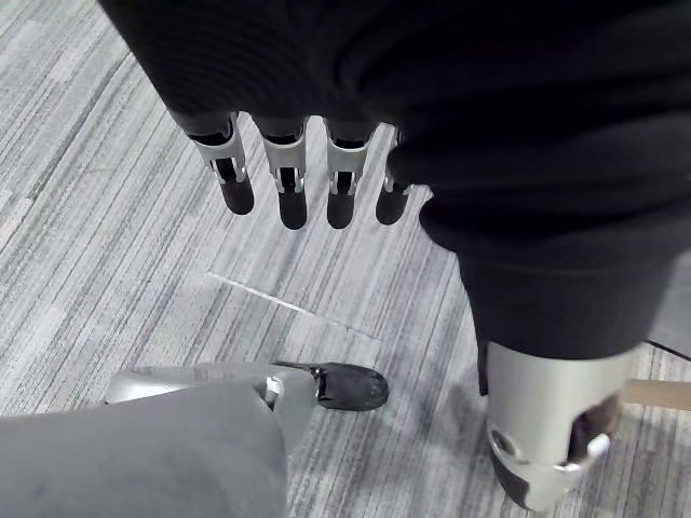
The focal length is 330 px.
Q: How much distance separates the camera from pixel 423,459?
A) 31.5 cm
B) 48.7 cm
A: B)
Q: How much distance separates the camera from pixel 667,371?
A) 113.0 cm
B) 230.4 cm
C) 55.4 cm
A: C)
Q: How much distance separates the camera from pixel 107,300?
A) 88.9 cm
B) 29.4 cm
C) 51.2 cm
A: C)
Q: How much distance separates the camera from pixel 407,488?
A) 23.7 cm
B) 191.1 cm
C) 47.5 cm
D) 95.2 cm
A: C)
